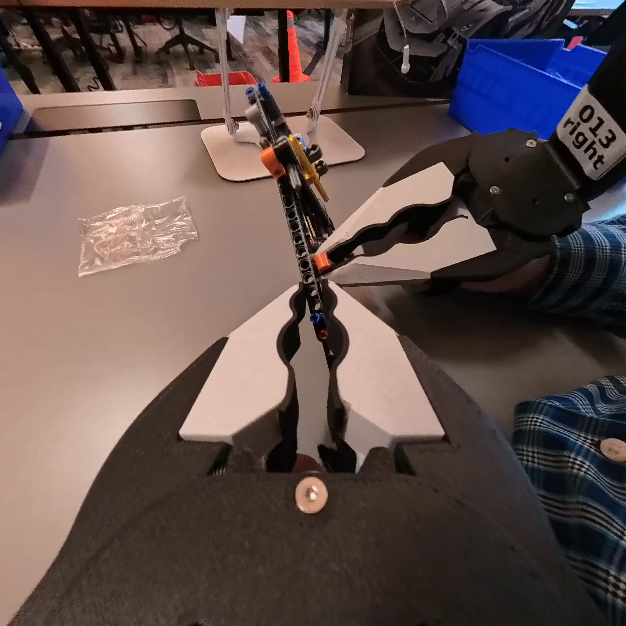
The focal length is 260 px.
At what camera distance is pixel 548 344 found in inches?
9.14

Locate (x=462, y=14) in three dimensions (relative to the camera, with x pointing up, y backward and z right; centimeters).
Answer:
(52.8, -46.4, 26.5)

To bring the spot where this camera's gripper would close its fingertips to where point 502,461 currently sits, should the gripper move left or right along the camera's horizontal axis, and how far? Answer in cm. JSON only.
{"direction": "right", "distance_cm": 4.2}

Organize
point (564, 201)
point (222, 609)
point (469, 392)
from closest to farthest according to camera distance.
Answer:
point (222, 609) < point (564, 201) < point (469, 392)

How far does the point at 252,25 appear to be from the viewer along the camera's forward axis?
3.915 metres

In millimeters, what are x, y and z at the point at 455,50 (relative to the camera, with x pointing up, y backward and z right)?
(503, -503, 274)

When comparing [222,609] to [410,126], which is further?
[410,126]

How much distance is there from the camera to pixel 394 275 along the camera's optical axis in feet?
0.490

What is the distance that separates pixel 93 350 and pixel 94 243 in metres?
0.130

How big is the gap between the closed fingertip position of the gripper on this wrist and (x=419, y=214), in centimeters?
8.2

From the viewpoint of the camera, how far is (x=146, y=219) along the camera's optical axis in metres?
0.296

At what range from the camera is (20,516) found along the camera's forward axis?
5.87 inches

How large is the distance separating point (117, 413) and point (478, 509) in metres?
0.216

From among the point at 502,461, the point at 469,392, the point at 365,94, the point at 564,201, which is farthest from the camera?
the point at 365,94

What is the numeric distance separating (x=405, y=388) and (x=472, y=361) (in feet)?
0.593

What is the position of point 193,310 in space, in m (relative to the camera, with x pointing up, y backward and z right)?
(0.002, -0.232, -0.106)

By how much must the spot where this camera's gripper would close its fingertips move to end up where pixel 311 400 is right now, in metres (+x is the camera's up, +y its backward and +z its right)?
(-0.080, -0.043, -0.001)

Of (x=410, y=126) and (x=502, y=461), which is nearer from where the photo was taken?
(x=502, y=461)

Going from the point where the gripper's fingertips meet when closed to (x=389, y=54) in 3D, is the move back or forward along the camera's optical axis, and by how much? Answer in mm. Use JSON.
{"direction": "forward", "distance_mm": 350}

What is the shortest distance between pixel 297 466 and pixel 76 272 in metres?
0.267

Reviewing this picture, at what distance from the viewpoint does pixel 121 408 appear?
0.184 meters

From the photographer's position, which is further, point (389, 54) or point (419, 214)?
point (389, 54)

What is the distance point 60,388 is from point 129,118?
46.5cm

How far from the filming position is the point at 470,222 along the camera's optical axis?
15.2 centimetres

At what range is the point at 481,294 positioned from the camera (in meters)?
0.261

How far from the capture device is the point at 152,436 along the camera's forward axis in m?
0.063

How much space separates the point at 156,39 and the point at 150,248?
487.2cm
